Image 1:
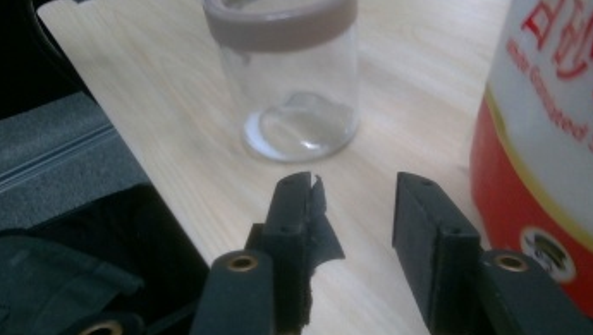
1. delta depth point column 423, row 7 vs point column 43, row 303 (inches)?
3.3
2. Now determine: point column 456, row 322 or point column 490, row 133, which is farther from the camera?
point column 490, row 133
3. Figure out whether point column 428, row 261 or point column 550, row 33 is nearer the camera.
point column 428, row 261
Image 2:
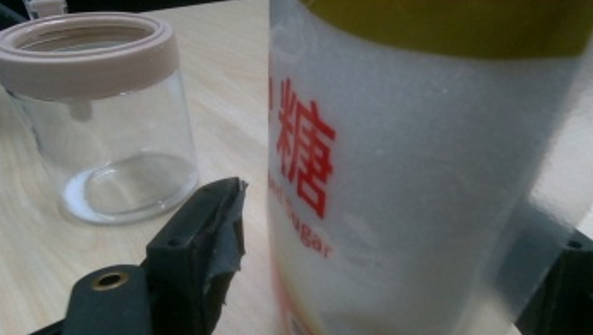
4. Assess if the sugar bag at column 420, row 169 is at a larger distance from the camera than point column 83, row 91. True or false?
False
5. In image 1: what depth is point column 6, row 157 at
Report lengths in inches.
56.6
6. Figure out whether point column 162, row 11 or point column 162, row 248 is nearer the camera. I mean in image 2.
point column 162, row 248
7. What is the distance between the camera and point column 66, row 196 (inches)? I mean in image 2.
8.0
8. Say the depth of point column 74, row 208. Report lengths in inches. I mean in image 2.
8.2
